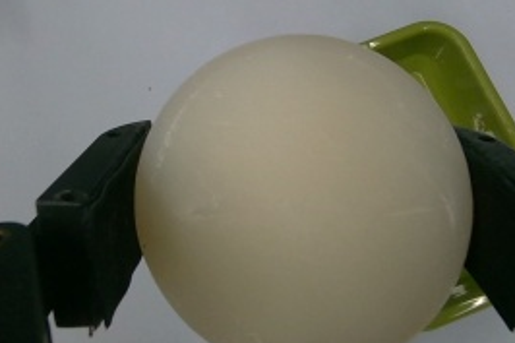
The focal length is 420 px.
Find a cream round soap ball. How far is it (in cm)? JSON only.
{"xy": [304, 188], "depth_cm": 7.4}
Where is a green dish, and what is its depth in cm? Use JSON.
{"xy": [426, 47], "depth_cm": 21.6}
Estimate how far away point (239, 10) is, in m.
0.258
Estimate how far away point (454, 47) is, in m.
0.205
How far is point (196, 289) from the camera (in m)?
0.078
